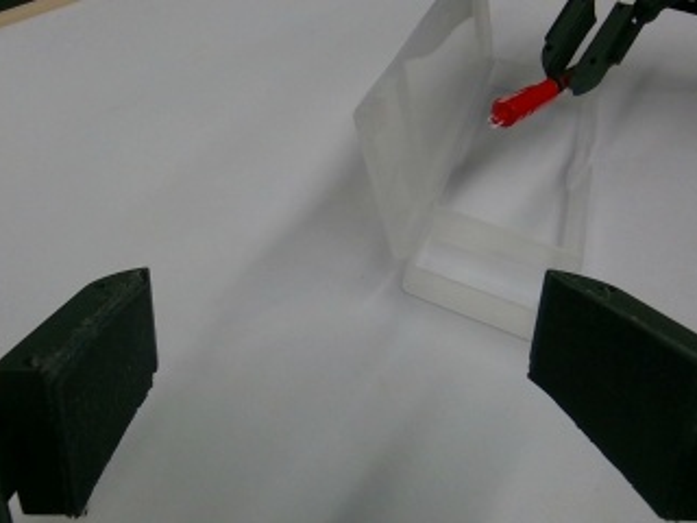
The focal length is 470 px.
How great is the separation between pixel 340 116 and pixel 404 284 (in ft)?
0.460

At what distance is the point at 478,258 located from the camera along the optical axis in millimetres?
246

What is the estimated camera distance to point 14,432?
0.197ft

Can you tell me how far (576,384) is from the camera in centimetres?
9.2

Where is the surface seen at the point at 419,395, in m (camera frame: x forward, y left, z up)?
(0.194, -0.028, -0.054)

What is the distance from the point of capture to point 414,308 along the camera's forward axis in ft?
0.728

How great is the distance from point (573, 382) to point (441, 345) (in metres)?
0.119

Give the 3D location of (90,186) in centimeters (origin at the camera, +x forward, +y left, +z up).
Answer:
(24.9, 14.3, 4.2)

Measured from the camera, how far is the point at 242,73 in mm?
339

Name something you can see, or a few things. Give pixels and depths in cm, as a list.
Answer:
- box (495,251): 25.1 cm
- lid (423,120): 23.2 cm
- pen (526,101): 23.2 cm

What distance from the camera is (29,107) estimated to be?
0.945ft

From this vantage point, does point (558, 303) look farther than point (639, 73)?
No

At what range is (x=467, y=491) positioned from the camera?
173 mm

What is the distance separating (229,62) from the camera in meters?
0.346

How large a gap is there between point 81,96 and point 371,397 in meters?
0.274

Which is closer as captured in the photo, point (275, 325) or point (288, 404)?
point (288, 404)

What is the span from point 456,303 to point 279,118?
0.552 feet

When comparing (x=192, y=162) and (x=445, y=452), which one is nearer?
(x=445, y=452)
